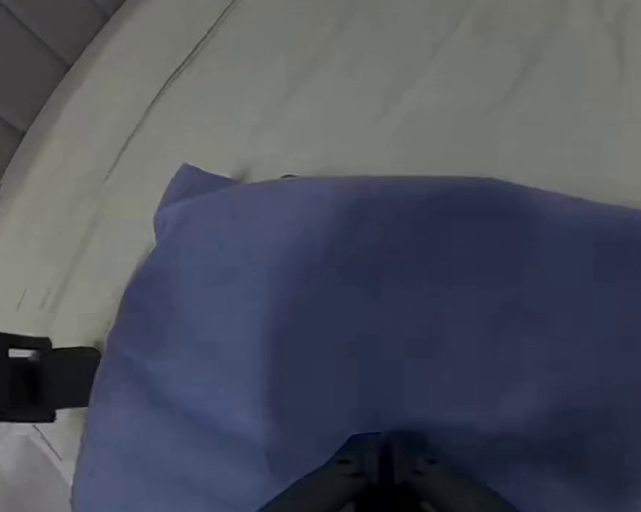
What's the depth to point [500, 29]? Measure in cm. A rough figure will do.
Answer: 19 centimeters.
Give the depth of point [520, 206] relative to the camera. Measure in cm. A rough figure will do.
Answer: 13 centimeters.
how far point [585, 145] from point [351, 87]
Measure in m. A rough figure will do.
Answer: 0.13 meters.
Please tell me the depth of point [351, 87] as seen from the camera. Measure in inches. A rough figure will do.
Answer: 9 inches.
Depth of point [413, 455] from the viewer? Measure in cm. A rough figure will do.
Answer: 9 centimeters.
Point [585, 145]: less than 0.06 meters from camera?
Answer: No.
